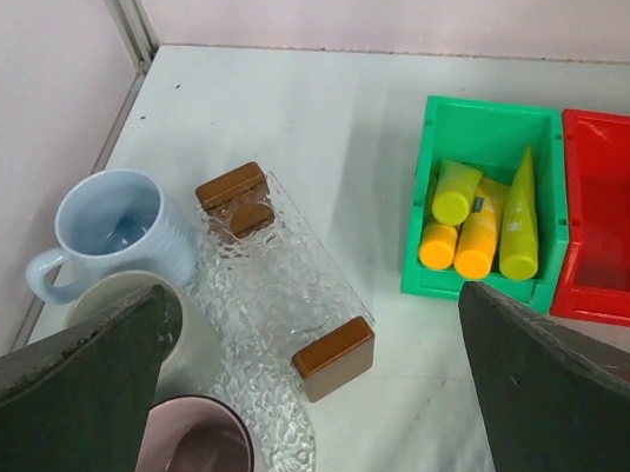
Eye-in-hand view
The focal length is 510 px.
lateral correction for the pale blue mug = left
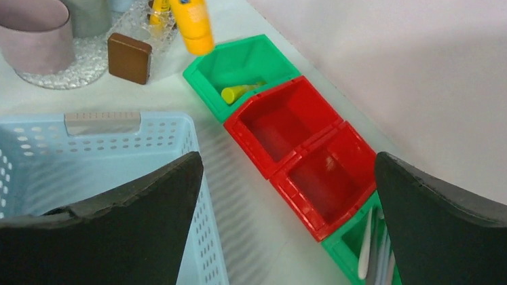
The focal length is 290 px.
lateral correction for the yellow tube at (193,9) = left
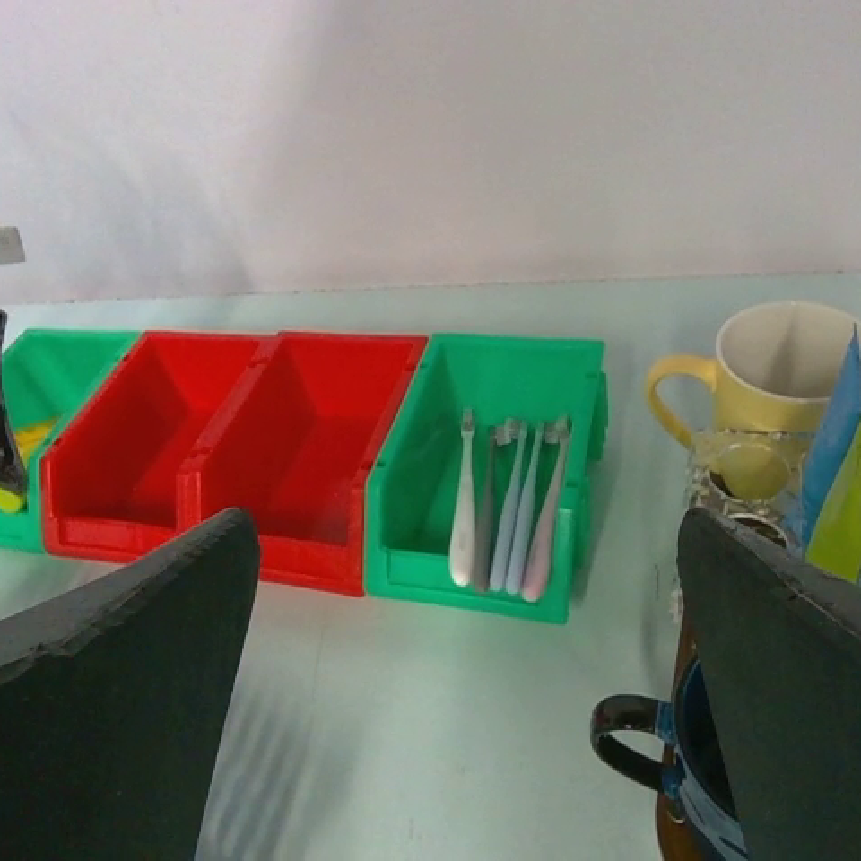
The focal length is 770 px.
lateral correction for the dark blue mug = right
